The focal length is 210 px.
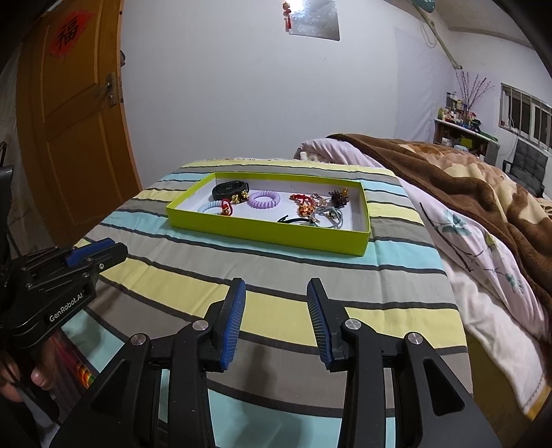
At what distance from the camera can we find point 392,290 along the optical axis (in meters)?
0.187

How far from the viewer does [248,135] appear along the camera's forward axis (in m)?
1.312

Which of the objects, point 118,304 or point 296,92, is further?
point 296,92

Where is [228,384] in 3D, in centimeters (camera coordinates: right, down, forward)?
(-3.4, 11.3, 12.4)

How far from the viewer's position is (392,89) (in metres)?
1.318

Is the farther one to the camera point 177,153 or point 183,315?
point 177,153

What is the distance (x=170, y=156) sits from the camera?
48.80 inches

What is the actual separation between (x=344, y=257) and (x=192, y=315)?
17.5cm

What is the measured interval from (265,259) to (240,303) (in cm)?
13.7

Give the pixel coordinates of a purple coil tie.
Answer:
[263,199]

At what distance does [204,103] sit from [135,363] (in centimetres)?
142.0

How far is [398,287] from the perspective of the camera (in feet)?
0.619

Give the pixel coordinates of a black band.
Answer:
[230,189]

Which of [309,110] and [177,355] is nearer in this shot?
[177,355]

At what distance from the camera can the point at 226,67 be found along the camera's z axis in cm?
101.0

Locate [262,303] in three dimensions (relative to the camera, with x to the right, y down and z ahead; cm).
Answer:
(-1.2, 6.7, 19.0)

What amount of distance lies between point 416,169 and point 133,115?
1.552 meters

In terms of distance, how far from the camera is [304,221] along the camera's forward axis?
0.943ft

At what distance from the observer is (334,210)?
0.951 ft

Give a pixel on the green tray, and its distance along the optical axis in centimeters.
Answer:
(269, 234), 25.2 centimeters
